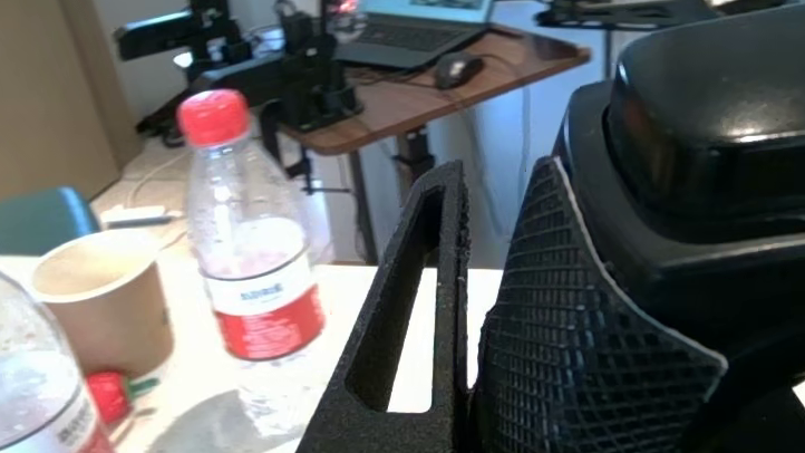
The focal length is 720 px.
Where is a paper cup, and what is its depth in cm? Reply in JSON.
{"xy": [106, 300], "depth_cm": 44.3}
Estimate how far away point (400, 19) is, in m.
1.390
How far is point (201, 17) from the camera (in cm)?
124.0
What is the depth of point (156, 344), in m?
0.483
